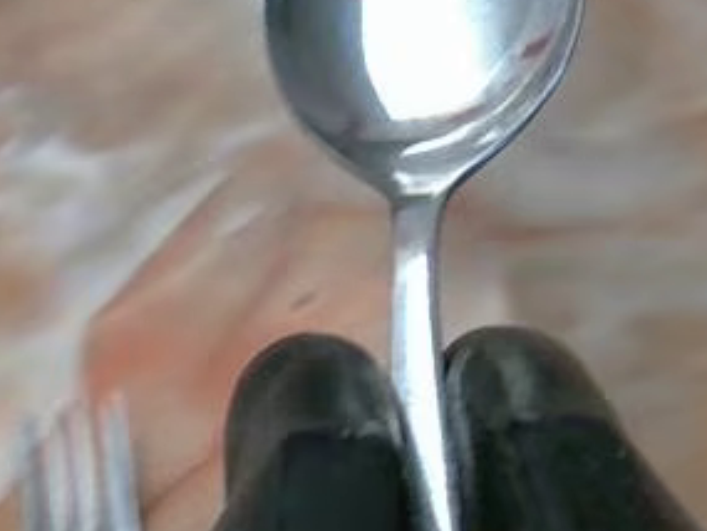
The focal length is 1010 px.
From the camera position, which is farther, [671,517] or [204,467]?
[204,467]

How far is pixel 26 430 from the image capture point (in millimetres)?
195

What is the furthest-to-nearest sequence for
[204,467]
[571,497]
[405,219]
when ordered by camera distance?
[204,467] → [405,219] → [571,497]

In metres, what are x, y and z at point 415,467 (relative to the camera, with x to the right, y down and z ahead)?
(0.005, 0.016, 0.079)

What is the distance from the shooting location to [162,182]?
0.240m

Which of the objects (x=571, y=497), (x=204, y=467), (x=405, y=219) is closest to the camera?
(x=571, y=497)

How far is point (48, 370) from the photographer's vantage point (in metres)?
0.206

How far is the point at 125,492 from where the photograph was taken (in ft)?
0.585

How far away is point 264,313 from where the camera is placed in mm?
202

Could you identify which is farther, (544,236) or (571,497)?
(544,236)

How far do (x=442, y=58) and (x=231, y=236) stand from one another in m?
0.108

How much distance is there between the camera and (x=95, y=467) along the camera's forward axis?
0.184 meters

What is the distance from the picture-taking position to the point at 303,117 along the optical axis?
125 mm

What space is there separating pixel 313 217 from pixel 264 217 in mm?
12

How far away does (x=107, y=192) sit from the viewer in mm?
243

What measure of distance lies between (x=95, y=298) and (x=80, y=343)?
13 millimetres

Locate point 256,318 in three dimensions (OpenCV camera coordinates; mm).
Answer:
(-20, 11, 202)

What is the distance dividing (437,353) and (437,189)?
2.7 cm

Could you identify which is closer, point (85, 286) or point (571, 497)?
point (571, 497)

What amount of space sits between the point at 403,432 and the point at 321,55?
5.8 centimetres

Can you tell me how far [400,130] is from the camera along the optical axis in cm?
12.0

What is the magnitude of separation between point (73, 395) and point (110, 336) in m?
0.016

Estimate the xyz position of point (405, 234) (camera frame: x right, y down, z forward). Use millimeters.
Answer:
(6, -3, 115)
